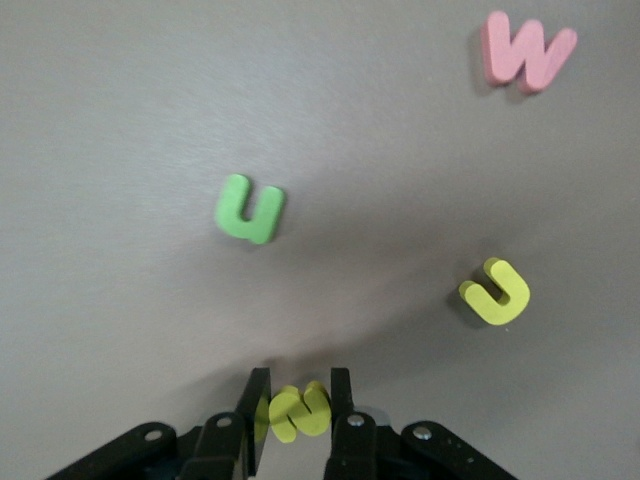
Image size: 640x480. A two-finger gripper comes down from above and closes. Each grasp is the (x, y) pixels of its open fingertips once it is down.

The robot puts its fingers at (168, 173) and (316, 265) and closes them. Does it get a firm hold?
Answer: Yes

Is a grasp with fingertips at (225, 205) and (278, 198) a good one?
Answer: No

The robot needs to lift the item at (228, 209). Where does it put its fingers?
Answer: [[195, 195], [306, 224]]

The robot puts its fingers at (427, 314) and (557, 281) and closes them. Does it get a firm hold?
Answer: Yes

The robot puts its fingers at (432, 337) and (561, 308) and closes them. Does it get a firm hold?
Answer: No

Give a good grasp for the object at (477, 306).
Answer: [[453, 328], [533, 254]]

